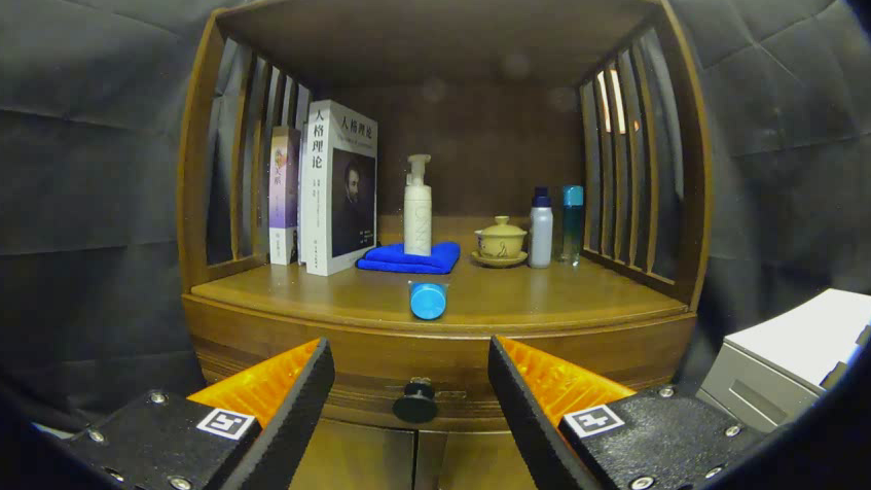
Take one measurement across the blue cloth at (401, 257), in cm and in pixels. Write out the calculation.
Real span ≈ 14.2 cm
Opposite edges: (362, 257), (458, 257)
Span in the image = 458 - 362 = 96 px
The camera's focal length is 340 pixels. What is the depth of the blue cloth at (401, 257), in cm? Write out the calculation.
Distance = focal length * real span / span in the image = 340 * 14.2 / 96 = 50.3 cm
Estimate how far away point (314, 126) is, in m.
0.445
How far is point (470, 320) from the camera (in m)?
0.277
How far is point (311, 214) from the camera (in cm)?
43.8
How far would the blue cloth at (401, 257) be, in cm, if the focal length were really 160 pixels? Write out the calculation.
Distance = focal length * real span / span in the image = 160 * 14.2 / 96 = 23.7 cm
